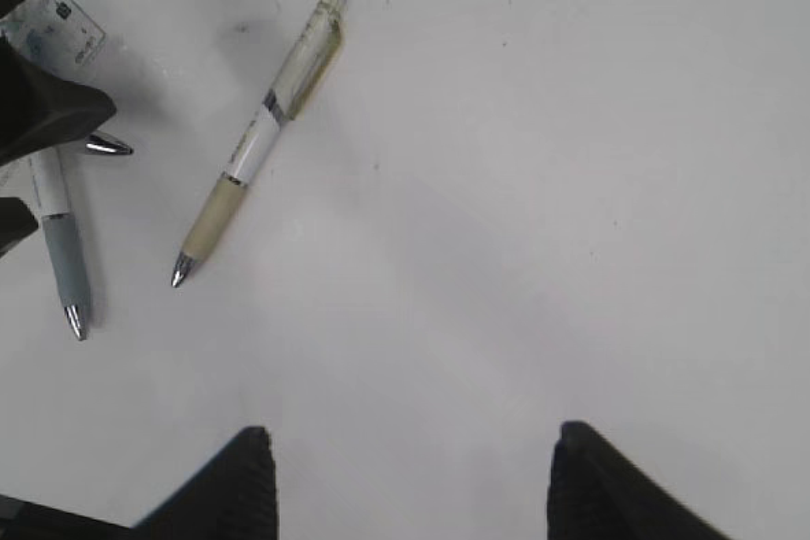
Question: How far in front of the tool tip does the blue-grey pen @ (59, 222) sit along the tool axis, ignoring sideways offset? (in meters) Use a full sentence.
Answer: Along the tool axis, the blue-grey pen @ (59, 222) sits beyond the tool tip by 0.186 m.

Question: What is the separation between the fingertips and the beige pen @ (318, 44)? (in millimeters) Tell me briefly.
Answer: The beige pen @ (318, 44) lies roughly 216 mm from the fingertips.

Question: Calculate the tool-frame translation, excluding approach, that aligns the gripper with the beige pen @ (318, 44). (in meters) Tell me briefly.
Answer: Go 0.034 m to the left and 0.055 m up.

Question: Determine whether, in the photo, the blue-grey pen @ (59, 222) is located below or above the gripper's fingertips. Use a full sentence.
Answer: In the photo, the blue-grey pen @ (59, 222) is above the gripper's fingertips.

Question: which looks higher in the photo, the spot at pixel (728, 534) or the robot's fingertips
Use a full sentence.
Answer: The robot's fingertips are higher in the photo.

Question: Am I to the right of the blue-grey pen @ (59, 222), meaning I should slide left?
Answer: yep

